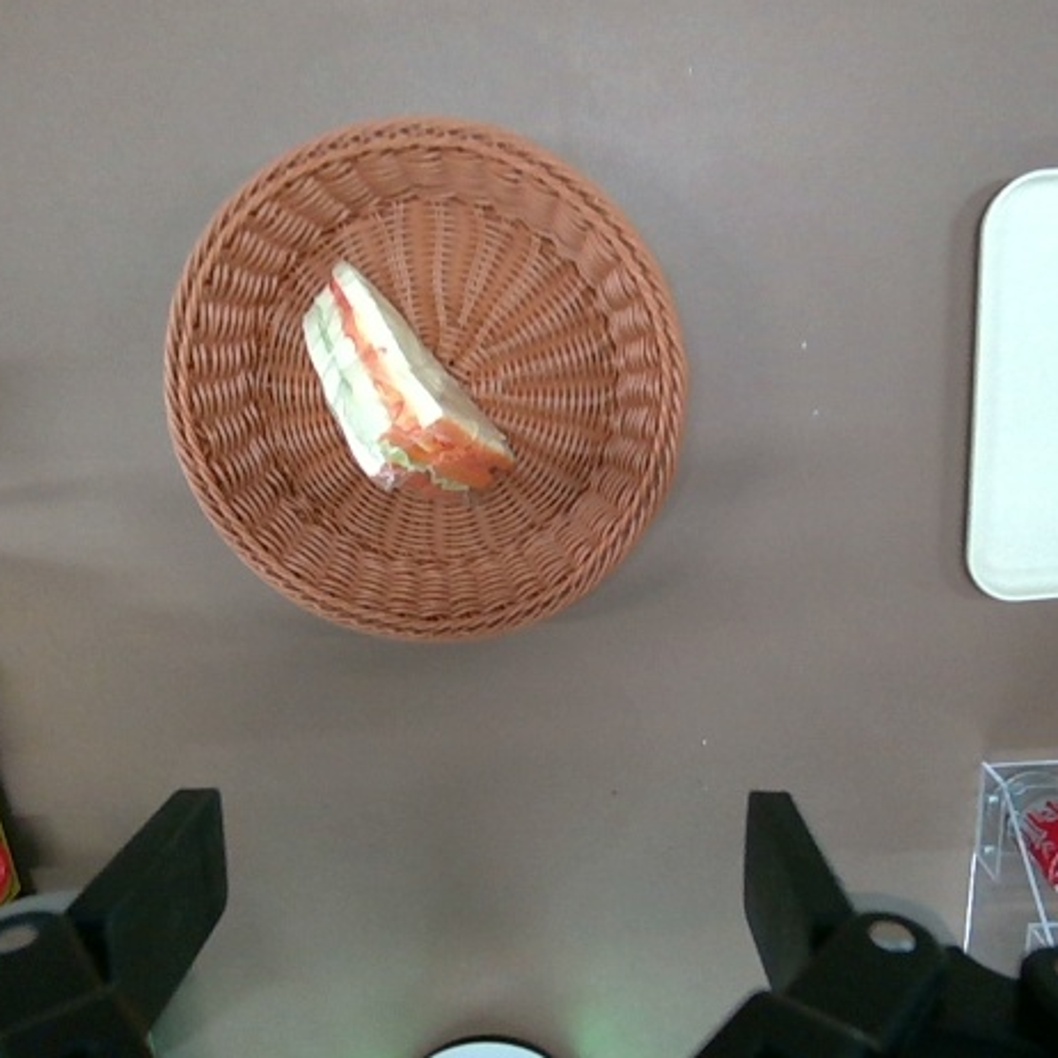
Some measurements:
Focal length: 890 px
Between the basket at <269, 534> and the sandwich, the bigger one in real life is the basket.
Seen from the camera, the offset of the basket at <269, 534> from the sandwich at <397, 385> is 9.3 cm to the left, 7.5 cm down and 9.0 cm forward.
